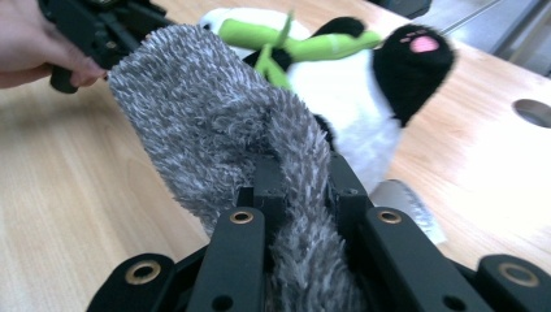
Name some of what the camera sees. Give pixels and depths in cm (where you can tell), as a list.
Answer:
- panda (351, 111)
- grey cloth (208, 117): 11.4 cm

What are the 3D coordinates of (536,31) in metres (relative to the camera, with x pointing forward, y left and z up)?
(1.243, -1.153, 0.547)

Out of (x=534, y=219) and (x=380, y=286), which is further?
(x=534, y=219)

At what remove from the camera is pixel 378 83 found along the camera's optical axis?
175 mm

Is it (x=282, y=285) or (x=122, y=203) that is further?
(x=122, y=203)

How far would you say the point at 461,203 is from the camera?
246mm

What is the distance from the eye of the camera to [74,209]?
9.24 inches

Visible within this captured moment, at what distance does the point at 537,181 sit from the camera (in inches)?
10.34

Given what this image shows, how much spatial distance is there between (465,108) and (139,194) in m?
0.361

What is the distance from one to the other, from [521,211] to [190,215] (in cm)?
28.4

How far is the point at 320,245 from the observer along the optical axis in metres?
0.073

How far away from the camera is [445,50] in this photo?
0.532 feet

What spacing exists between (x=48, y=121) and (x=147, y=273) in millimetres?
326

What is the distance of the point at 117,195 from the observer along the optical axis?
0.244m

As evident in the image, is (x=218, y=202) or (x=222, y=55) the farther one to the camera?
(x=222, y=55)

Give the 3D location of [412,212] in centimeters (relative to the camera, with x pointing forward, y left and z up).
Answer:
(22.6, -11.1, -4.6)

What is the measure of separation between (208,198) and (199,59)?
0.067m

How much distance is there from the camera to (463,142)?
292 mm
